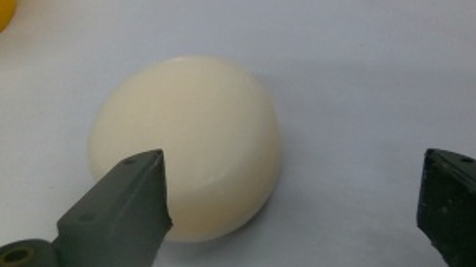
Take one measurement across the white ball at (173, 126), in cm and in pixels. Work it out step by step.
Actual size ≈ 6.7 cm
Endpoints: (124, 84), (262, 203)
Apparent size = √((262 - 124)² + (203 - 84)²) = 182 px
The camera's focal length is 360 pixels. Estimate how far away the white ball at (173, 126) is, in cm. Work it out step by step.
Depth = focal length · actual size / apparent size = 360 · 6.7 / 182 = 13.3 cm
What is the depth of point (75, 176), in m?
0.161
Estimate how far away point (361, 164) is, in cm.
14.5
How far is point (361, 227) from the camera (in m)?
0.133
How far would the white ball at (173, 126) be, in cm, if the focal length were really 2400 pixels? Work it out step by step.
Depth = focal length · actual size / apparent size = 2400 · 6.7 / 182 = 88.4 cm
